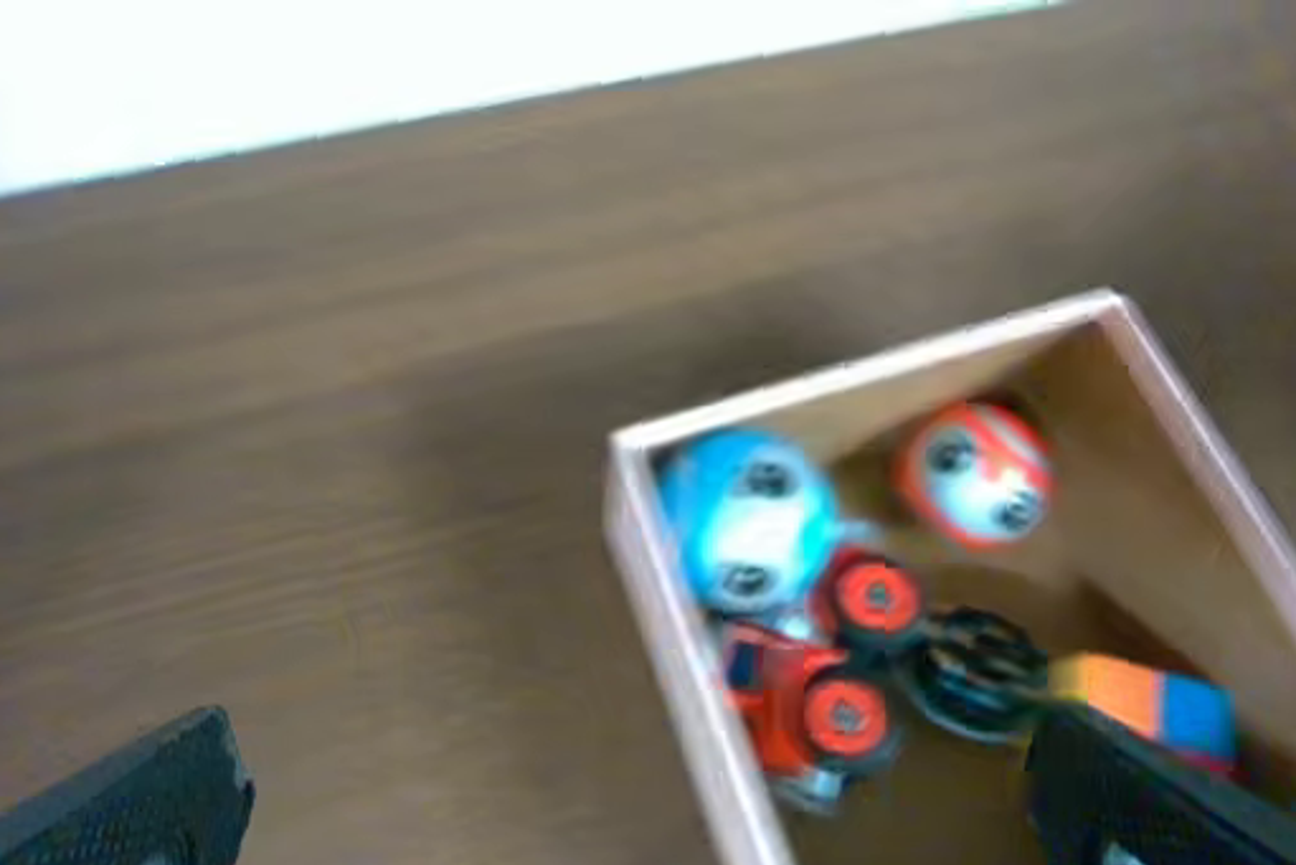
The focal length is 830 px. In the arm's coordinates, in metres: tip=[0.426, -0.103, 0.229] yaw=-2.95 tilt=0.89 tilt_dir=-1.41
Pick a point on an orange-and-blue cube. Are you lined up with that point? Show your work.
Orange-and-blue cube: at (1175, 708)
Where the gripper would land, going straight down: (612, 809)
Offset right in the picture: about 0.196 m
Offset up in the picture: about 0.032 m
Picture right, in the arm's axes = (cos(yaw), sin(yaw)) = (cos(-2.95), sin(-2.95)) = (-0.982, -0.190)
Picture up, in the arm's axes = (-sin(yaw), cos(yaw)) = (0.190, -0.982)
Move = offset right * picture right + offset up * picture up = 0.196 * (-0.982, -0.190) + 0.032 * (0.190, -0.982) = (-0.186, -0.069) m
Goal = tip + move = (0.426, -0.103) + (-0.186, -0.069) = (0.240, -0.172) m
Distance to move = sqrt((-0.186)^2 + (-0.069)^2) = 0.198 m
Lined up (within 0.02 m)? 0.198 >= 0.02, so no
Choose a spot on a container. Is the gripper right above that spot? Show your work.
Container: at (1157, 574)
Where the gripper would land, going straight down: (612, 809)
Offset right in the picture: about 0.201 m
Offset up in the picture: about 0.081 m
Picture right, in the arm's axes = (cos(yaw), sin(yaw)) = (cos(-2.95), sin(-2.95)) = (-0.982, -0.190)
Picture up, in the arm's axes = (-sin(yaw), cos(yaw)) = (0.190, -0.982)
Move = offset right * picture right + offset up * picture up = 0.201 * (-0.982, -0.190) + 0.081 * (0.190, -0.982) = (-0.182, -0.118) m
Goal = tip + move = (0.426, -0.103) + (-0.182, -0.118) = (0.244, -0.221) m
Distance to move = sqrt((-0.182)^2 + (-0.118)^2) = 0.217 m
Lined up (within 0.02 m)? 0.217 >= 0.02, so no
